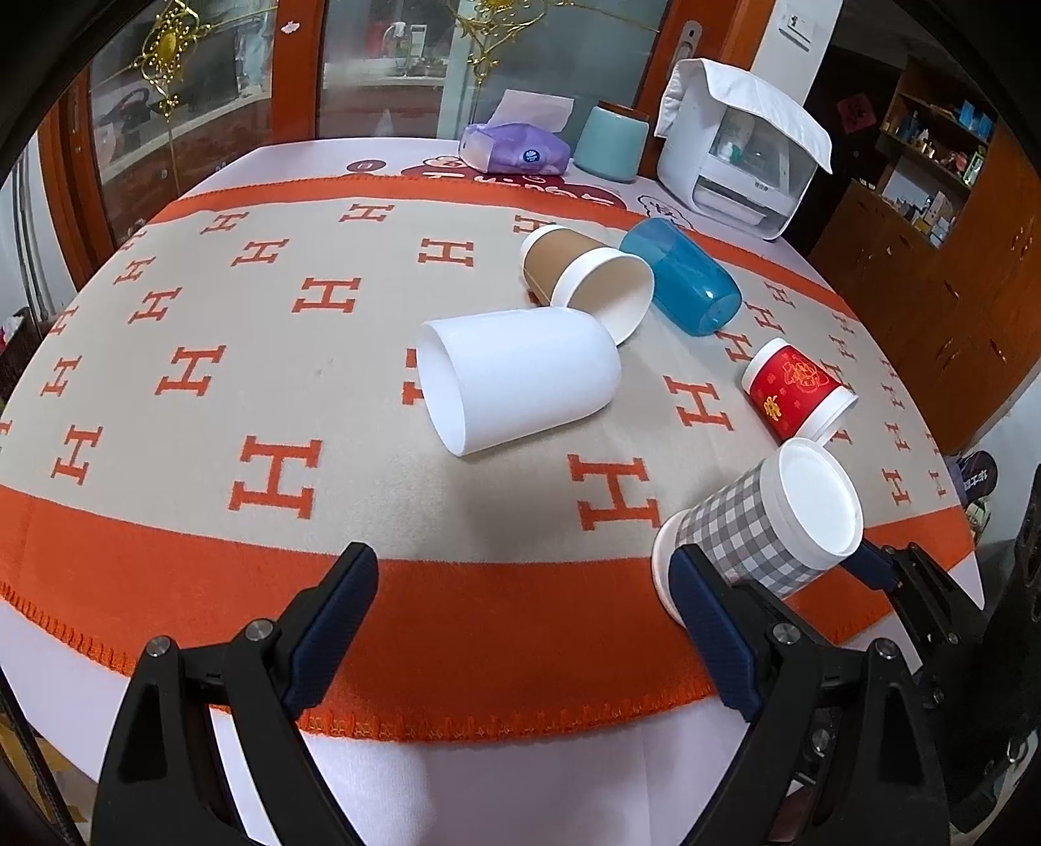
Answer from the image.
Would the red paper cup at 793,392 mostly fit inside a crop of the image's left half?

No

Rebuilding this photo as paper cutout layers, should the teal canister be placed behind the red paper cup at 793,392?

Yes

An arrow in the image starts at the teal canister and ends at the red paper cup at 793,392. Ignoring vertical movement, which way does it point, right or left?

Right

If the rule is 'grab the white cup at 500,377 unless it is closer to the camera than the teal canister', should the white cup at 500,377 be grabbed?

No

